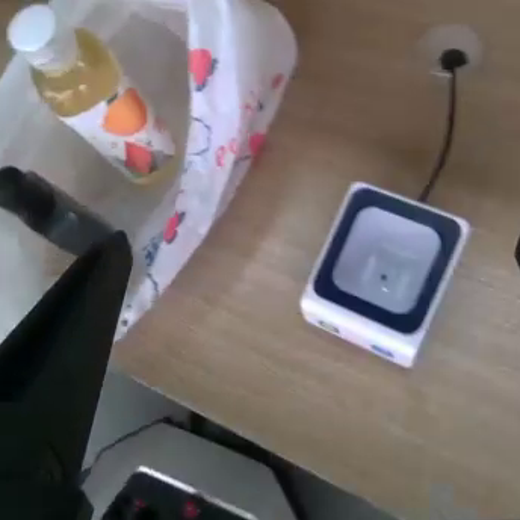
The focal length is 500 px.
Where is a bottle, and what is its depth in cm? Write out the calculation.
Pixel: (88, 91)
Edges: (67, 122), (120, 69)
Span in the image = √((120 - 67)² + (122 - 69)²) = 75 px
Actual span ≈ 5.9 cm
Depth = focal length × actual span / span in the image = 500 × 5.9 / 75 = 39.3 cm
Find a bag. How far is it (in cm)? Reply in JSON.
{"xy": [204, 52], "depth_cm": 38.1}
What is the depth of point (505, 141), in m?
0.437
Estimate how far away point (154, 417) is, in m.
1.173
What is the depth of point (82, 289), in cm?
9.6
